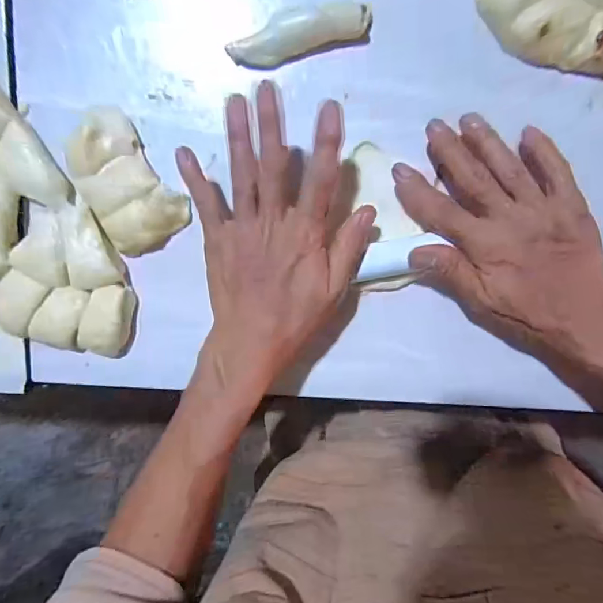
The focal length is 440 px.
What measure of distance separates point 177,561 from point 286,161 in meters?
0.253

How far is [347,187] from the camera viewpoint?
12.79 inches

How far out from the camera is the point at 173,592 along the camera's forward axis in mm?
265

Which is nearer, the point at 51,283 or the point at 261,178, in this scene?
the point at 261,178

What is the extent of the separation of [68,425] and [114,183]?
0.890 meters

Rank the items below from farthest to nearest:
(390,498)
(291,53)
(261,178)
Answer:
1. (390,498)
2. (291,53)
3. (261,178)

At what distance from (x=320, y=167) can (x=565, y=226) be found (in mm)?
160

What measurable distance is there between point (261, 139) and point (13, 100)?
7.54 inches

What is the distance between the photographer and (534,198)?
0.930 feet

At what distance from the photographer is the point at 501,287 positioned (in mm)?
287

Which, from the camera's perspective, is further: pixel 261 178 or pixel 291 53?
pixel 291 53

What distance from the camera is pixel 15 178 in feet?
1.056

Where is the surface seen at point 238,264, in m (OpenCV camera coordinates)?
(-0.040, -0.024, 0.288)

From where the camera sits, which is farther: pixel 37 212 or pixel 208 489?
pixel 37 212

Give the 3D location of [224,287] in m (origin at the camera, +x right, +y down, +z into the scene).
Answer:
(-0.049, -0.009, 0.289)

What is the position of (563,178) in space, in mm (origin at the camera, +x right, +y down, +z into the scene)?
(173, -81, 287)

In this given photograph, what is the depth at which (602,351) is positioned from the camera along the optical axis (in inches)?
10.60

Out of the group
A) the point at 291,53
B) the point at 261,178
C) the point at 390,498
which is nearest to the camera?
the point at 261,178

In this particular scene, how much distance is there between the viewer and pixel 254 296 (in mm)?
284

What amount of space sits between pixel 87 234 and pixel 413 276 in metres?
0.235

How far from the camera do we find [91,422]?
1.043 m

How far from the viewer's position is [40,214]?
0.327m

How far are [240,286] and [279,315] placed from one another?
1.26 inches
